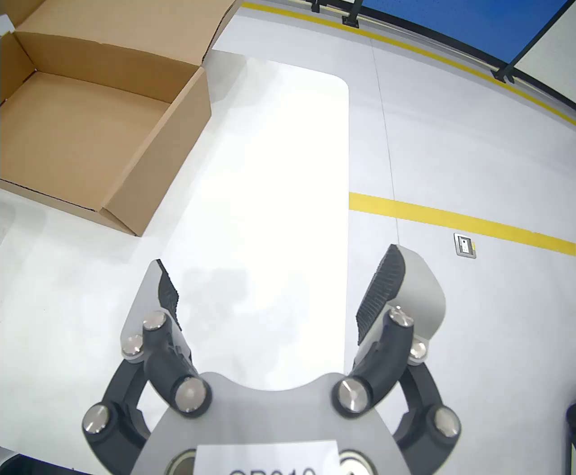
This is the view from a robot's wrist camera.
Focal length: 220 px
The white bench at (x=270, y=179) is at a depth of 11.2in.
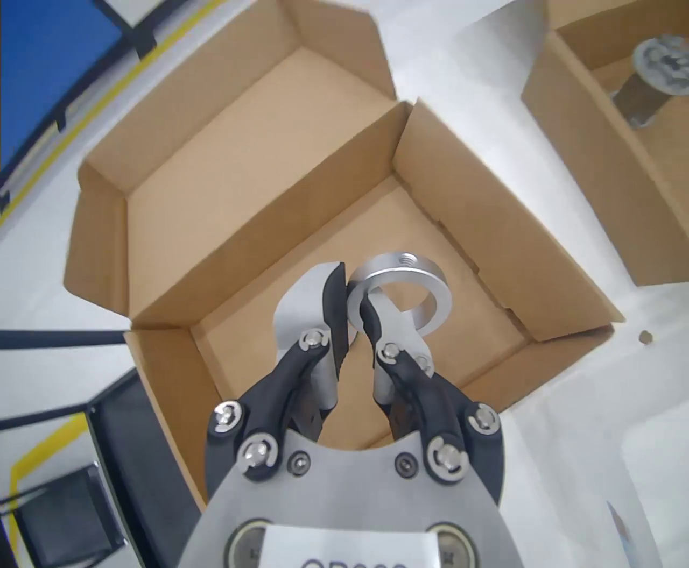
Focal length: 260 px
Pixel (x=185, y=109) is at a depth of 11.4in.
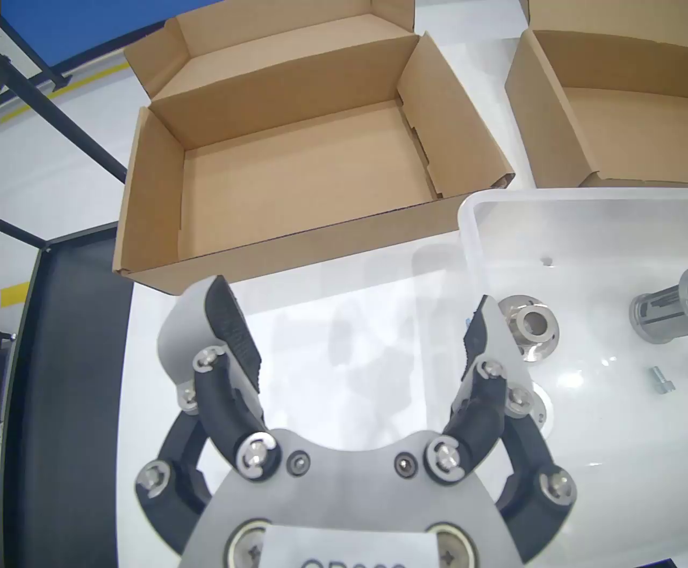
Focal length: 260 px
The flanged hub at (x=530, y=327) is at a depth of 8.2in.
